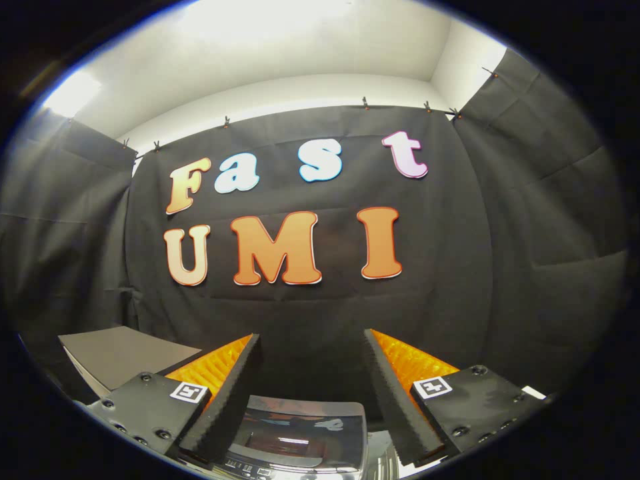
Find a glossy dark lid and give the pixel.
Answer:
(295, 427)

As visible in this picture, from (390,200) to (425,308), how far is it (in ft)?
1.690

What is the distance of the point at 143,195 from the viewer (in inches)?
40.11

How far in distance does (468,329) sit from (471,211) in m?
0.576

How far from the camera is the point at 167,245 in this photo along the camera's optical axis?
986mm

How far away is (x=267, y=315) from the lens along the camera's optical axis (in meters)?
0.839

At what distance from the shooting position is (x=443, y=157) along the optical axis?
84.0 centimetres

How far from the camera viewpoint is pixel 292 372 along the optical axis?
78.4 centimetres

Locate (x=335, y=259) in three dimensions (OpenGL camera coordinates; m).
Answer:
(0.060, -0.083, -0.829)

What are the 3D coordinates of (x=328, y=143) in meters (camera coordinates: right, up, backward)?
(0.043, 0.522, -0.939)

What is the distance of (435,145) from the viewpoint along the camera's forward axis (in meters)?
0.859

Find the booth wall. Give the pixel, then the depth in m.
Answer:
(307, 313), 0.815 m

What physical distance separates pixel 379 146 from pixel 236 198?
0.718 metres

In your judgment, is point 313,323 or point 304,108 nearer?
point 313,323

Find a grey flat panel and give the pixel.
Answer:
(123, 357)

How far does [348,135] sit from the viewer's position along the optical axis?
93.9cm

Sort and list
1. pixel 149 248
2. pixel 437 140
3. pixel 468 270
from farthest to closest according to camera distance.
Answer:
pixel 149 248, pixel 437 140, pixel 468 270

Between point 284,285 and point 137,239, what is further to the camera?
point 137,239

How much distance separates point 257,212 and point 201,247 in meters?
0.344

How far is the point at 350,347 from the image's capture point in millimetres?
771
